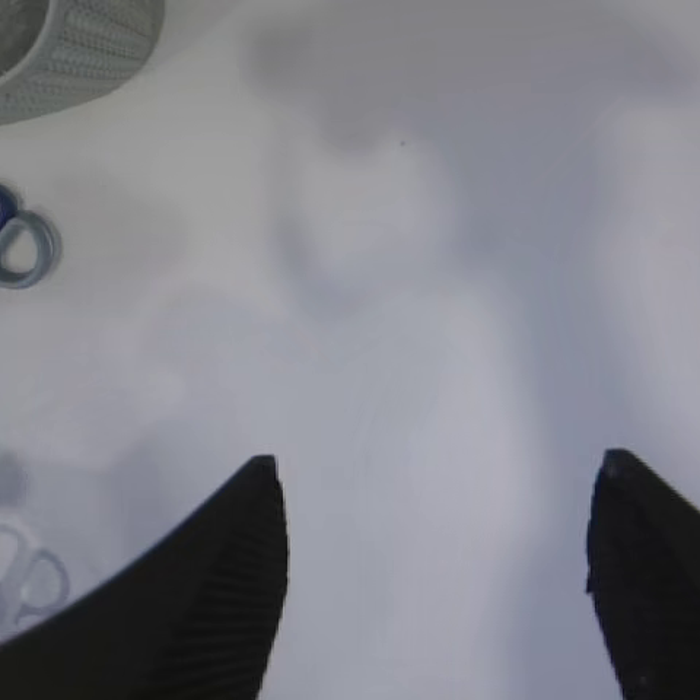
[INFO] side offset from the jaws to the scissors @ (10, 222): left by 18.2 cm
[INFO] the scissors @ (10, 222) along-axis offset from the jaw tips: 21.3 cm
